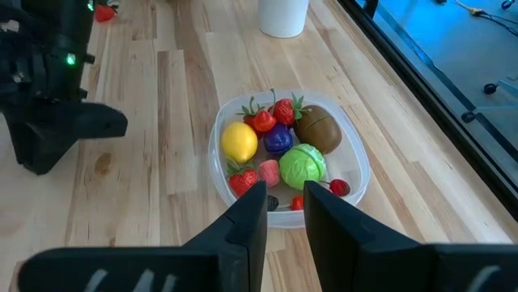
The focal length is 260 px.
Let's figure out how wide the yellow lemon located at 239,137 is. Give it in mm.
44 mm
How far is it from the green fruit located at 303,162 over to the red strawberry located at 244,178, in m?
0.066 m
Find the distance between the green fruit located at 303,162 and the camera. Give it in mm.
288 mm
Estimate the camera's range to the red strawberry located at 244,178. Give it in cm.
28.1 cm
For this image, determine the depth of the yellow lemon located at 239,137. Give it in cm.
30.1 cm
